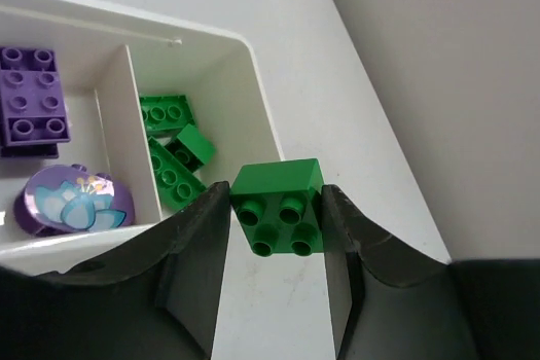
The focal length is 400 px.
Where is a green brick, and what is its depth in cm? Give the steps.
Pixel: (276, 196)
Edges: (277, 163), (277, 252)
Apparent size = 252 − 163 = 89 px
Real size ≈ 3.3 cm
Distance = focal length × real size ÷ apparent size = 400 × 3.3 ÷ 89 = 14.8 cm
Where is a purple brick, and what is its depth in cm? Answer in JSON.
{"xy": [29, 96], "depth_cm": 23.4}
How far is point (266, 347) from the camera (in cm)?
33.3
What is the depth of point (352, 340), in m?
0.080
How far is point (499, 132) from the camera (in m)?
0.568
